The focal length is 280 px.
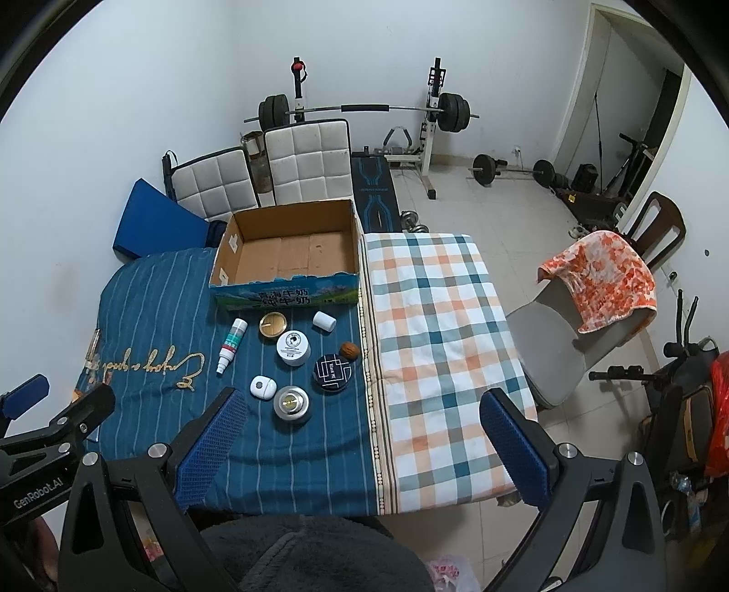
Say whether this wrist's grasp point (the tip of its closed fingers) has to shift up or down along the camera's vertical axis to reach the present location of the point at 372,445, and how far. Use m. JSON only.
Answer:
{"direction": "down", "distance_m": 0.222}

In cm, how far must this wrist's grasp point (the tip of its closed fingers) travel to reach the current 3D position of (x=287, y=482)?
45.1

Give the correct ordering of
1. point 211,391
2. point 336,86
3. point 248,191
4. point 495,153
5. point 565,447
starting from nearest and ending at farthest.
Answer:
point 565,447 → point 211,391 → point 248,191 → point 336,86 → point 495,153

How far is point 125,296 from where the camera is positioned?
61.5cm

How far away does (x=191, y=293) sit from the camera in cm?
66.8

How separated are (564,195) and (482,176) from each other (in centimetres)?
100.0

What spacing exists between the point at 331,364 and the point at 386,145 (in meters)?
2.185

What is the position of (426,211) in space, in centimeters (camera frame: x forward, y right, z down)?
(195.4, 46.4, -71.6)

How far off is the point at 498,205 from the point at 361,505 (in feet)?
7.692

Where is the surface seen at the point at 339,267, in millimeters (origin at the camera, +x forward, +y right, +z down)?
(713, -62, -105)

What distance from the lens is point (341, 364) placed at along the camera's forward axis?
22.03 inches

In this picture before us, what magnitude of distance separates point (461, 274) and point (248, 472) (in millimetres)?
683

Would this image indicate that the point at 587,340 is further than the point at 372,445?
Yes

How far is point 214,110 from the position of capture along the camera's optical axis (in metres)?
1.227

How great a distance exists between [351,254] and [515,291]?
1.296 metres

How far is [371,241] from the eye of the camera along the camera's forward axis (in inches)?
30.14

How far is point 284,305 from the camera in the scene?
25.37 inches

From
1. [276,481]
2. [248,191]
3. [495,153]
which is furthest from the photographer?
[495,153]

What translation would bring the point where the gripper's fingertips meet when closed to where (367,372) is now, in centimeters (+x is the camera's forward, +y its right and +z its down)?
(44.2, 0.7, 9.5)

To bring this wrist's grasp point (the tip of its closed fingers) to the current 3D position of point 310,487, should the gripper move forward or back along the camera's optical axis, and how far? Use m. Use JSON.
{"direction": "forward", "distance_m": 0.308}

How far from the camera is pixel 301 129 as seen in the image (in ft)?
3.507

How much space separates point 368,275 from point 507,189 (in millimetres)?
2284

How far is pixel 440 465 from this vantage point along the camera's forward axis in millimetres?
465

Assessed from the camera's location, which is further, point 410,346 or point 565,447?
point 410,346

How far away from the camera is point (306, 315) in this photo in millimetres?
642

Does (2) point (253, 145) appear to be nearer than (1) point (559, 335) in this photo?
No

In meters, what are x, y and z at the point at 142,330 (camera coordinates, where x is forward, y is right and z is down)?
(0.592, -0.603, 0.060)
